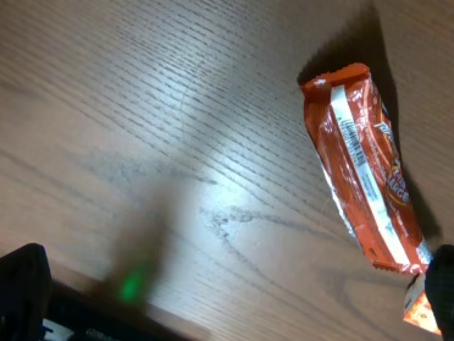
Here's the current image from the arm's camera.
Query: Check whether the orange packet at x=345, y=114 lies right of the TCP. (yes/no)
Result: Yes
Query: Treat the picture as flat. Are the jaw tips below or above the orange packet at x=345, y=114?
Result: Below
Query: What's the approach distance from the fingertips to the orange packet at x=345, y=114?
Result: 14.2 centimetres
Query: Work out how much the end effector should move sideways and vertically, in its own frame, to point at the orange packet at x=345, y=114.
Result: 6.5 centimetres right / 2.4 centimetres down
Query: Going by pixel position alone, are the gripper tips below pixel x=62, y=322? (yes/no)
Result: No
